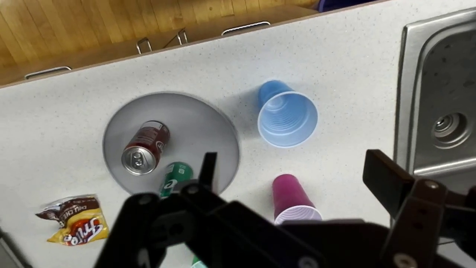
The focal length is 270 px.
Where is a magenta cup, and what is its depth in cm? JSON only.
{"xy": [290, 191], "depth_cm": 52.2}
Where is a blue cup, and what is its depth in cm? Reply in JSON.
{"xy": [288, 117], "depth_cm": 47.5}
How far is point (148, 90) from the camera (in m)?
0.488
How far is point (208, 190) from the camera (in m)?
0.112
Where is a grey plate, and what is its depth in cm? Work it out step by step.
Position in the image: (197, 115)
Edge pixels: (102, 143), (238, 142)
Apparent span = √((238 - 102)² + (143 - 142)²) = 136 px
Actual span ≈ 25.7 cm
Distance from the camera = focal length × actual span / apparent span = 270 × 25.7 / 136 = 51.0 cm
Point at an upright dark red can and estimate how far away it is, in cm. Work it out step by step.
Position in the image: (146, 144)
Edge pixels: (131, 139), (160, 156)
Apparent span = √((160 - 131)² + (156 - 139)²) = 34 px
Actual span ≈ 5.4 cm
Distance from the camera = focal length × actual span / apparent span = 270 × 5.4 / 34 = 42.9 cm
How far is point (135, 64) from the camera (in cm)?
46.5
